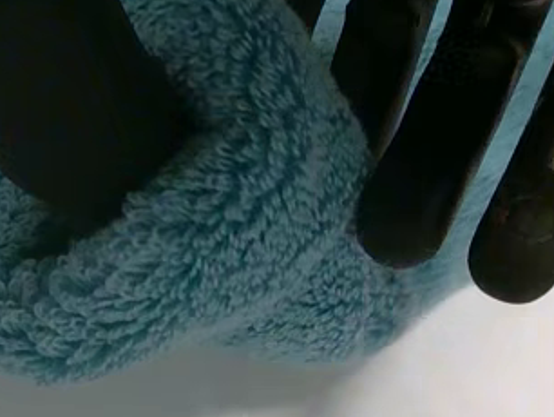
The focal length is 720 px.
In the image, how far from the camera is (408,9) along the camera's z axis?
14.2cm

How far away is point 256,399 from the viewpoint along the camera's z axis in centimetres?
15.6

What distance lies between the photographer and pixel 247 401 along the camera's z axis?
0.155m

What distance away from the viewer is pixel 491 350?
0.220 meters

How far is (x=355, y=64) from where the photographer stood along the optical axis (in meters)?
0.140

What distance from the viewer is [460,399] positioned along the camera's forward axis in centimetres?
19.9
